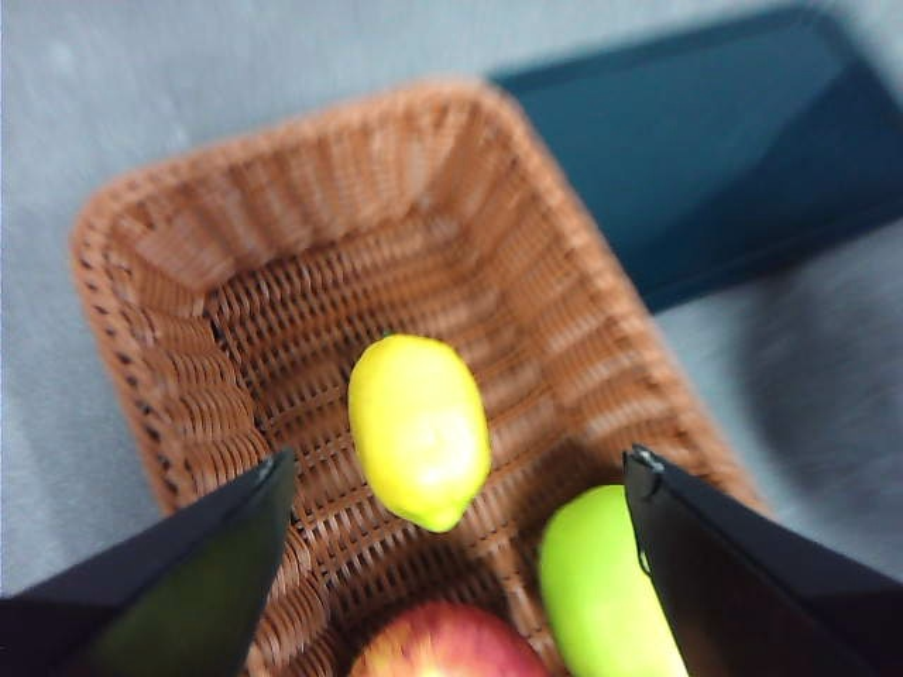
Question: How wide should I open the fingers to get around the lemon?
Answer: approx. 52 millimetres

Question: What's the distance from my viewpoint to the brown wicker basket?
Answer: approx. 308 millimetres

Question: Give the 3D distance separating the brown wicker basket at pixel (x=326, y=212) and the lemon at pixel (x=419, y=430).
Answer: approx. 128 millimetres

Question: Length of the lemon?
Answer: approx. 80 millimetres

